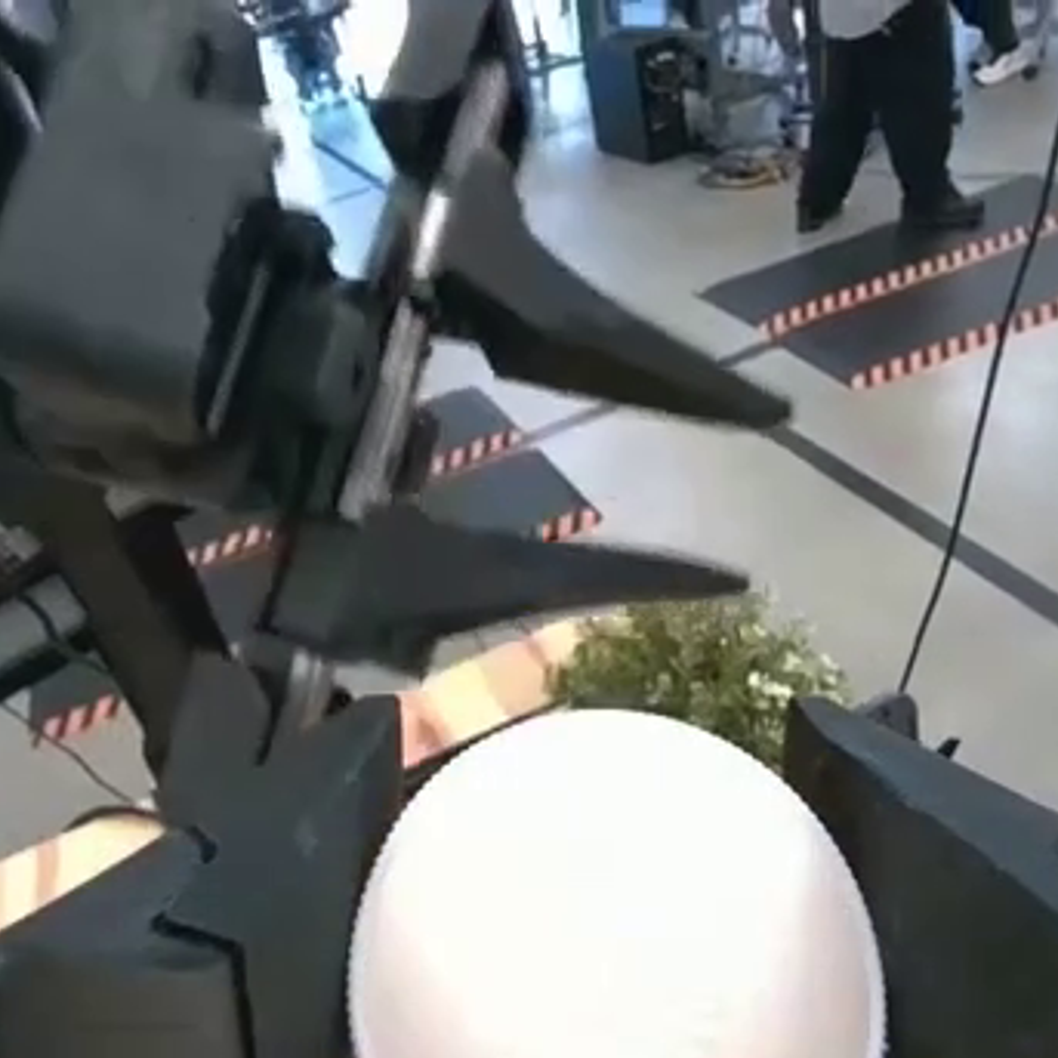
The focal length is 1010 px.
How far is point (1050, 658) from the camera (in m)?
1.87
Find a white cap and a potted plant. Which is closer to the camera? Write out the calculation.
White cap: at (618, 960), depth: about 7.8 cm
Potted plant: at (692, 661), depth: about 53.3 cm
Comparison: 7.8 < 53.3
Answer: white cap
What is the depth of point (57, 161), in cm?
15.1
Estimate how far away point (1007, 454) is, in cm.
242.2
